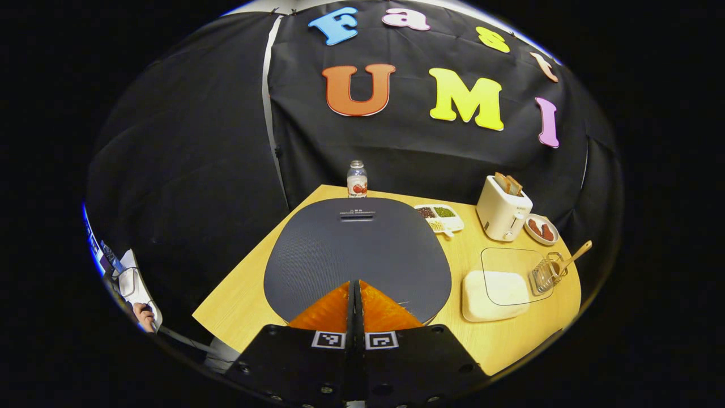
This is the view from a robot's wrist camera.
From the camera's viewpoint, the closer of the surface at [359, 327] and the surface at [487, 234] is the surface at [359, 327].
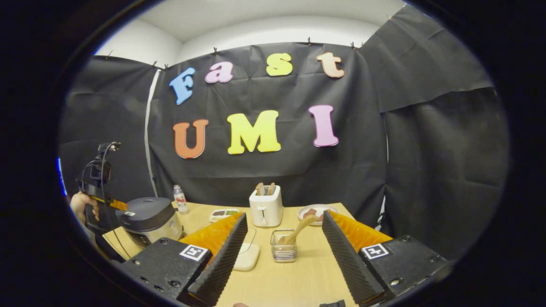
From the camera's viewpoint, the closer of the surface at [267, 229] and the surface at [245, 75] is the surface at [267, 229].
